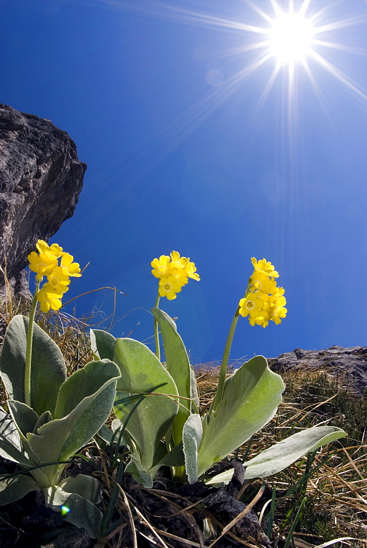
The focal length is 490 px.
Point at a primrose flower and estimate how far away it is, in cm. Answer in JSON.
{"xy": [52, 273], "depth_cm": 27.1}
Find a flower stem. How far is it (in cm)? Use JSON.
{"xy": [226, 355], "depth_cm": 30.4}
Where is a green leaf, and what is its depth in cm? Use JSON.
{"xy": [284, 452], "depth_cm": 31.5}
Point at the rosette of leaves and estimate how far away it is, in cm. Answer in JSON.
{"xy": [185, 417], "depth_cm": 30.8}
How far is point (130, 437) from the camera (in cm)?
30.2
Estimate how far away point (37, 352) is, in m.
0.312
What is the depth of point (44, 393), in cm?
30.8
